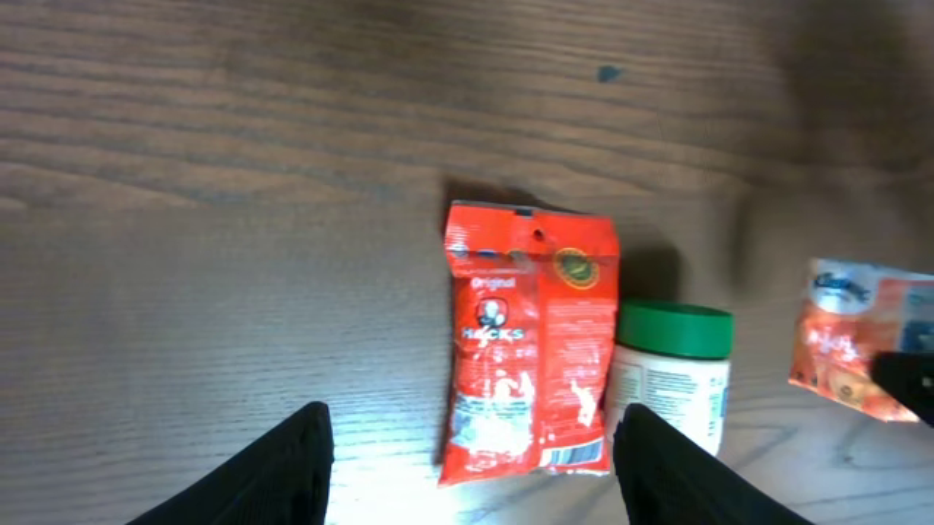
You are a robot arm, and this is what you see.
If the gripper moved left, as seen from its wrist camera, would that carry it toward the green lid?
Answer: no
Where should a robot be, left or right of the green lid, to push it away from the side edge of the picture it's nearest?
Answer: right
